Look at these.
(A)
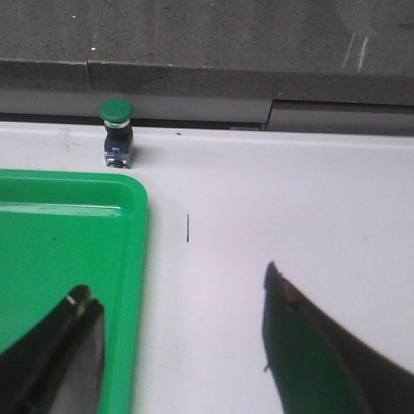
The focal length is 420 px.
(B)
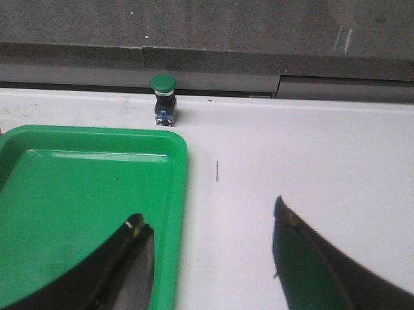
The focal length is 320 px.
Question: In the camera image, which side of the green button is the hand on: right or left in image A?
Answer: right

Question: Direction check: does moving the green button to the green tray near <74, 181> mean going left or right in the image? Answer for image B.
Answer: left

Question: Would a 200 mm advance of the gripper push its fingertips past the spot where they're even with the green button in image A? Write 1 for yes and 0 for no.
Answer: 0

